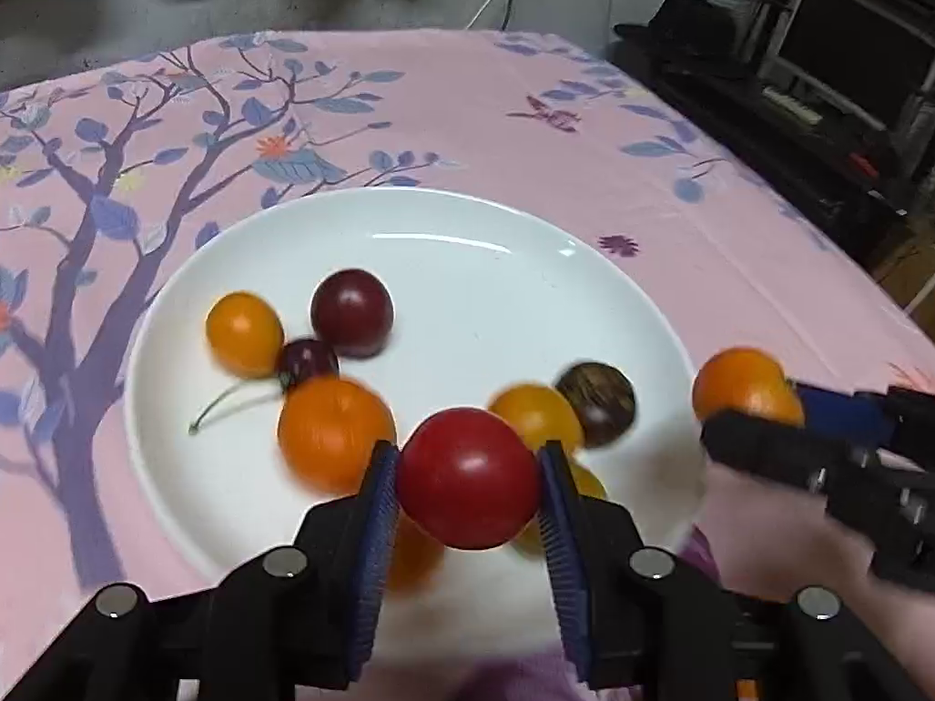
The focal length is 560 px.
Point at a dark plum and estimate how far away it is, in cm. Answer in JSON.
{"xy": [351, 312], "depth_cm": 24.4}
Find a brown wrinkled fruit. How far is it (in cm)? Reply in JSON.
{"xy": [597, 403], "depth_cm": 24.3}
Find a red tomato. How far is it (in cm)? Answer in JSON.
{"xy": [467, 478], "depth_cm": 11.1}
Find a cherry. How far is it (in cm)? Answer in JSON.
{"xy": [308, 360], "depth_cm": 22.6}
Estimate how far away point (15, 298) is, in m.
0.248
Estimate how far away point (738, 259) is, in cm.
38.1
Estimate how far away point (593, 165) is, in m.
0.450
